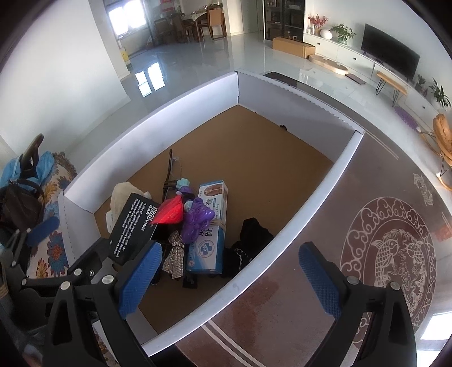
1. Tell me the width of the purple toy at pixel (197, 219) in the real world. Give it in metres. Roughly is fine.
Best guess: 0.03 m.
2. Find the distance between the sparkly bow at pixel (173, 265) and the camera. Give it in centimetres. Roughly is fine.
It's roughly 18 cm from the lens.
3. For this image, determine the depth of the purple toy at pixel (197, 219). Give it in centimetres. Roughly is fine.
20 cm.
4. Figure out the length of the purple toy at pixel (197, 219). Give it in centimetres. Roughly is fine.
It comes to about 5 cm.
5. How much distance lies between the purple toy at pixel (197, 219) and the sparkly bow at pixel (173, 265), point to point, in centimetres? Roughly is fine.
It's about 6 cm.
